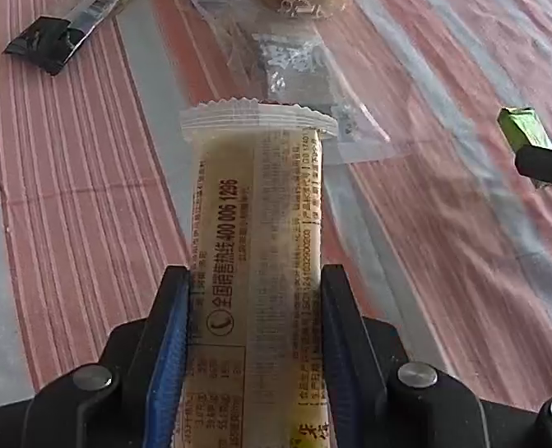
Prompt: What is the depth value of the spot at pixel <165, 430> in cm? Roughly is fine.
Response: 8

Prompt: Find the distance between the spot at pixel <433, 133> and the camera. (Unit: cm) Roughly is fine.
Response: 32

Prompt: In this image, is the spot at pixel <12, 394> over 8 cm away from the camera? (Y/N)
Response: Y

